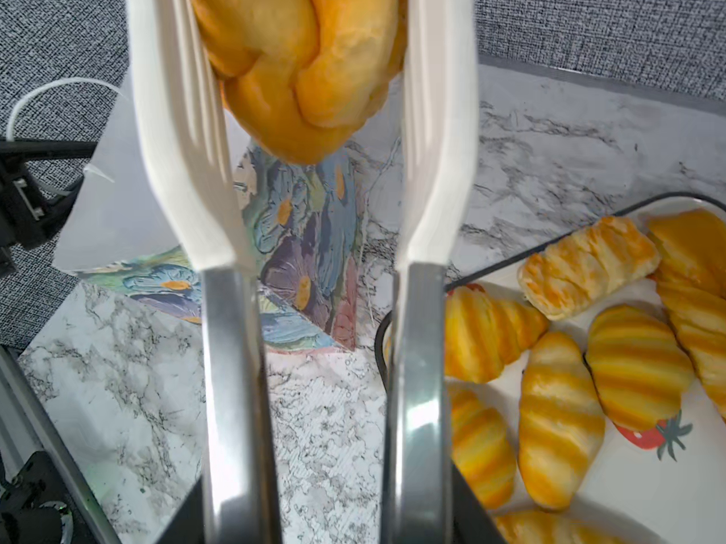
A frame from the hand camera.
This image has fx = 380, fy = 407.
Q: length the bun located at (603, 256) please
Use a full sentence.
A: At its longest, the bun located at (603, 256) measures roughly 114 mm.
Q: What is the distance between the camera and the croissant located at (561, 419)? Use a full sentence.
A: The croissant located at (561, 419) has a depth from the camera of 308 mm.
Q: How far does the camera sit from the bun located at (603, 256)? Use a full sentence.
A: Seen from the camera, the bun located at (603, 256) lies at a depth of 343 mm.
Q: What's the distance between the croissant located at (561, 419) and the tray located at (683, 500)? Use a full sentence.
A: The distance of the croissant located at (561, 419) from the tray located at (683, 500) is about 99 mm.
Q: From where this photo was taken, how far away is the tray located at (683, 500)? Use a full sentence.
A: The z-distance from the camera to the tray located at (683, 500) is 292 mm.
